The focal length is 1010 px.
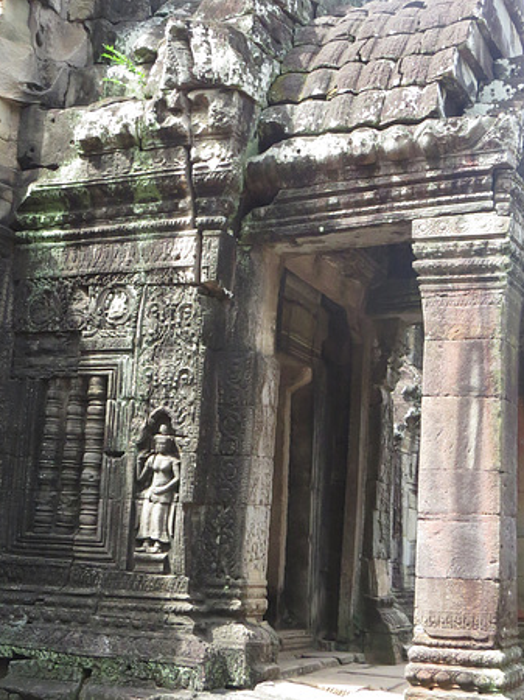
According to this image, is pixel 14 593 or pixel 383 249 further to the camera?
pixel 383 249

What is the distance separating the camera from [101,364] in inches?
289

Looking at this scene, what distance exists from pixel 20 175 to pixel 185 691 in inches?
162

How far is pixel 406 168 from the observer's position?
657 centimetres

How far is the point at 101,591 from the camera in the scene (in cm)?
692

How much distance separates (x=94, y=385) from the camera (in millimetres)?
7333

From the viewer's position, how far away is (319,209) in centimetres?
693

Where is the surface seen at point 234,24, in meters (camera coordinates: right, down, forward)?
(-0.21, -2.40, 7.37)

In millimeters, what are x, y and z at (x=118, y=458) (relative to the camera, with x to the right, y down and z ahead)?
(-994, 750, 7093)

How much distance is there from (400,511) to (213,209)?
598 centimetres

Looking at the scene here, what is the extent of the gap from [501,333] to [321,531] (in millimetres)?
3665

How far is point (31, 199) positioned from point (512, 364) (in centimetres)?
384

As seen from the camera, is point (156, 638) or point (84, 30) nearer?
point (156, 638)

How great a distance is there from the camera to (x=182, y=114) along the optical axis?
7172mm

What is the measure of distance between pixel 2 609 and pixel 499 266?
412 cm

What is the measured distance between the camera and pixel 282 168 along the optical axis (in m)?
6.96

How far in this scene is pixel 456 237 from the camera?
6362mm

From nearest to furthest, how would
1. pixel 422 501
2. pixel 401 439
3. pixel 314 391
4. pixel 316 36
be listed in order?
pixel 422 501
pixel 316 36
pixel 314 391
pixel 401 439

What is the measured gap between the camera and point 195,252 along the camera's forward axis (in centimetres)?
706

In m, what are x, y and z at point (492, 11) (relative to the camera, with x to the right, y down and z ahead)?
(1.69, -2.48, 7.30)

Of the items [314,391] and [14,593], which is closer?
[14,593]

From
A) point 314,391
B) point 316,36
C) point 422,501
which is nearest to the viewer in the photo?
point 422,501

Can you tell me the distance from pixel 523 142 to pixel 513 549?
260 cm
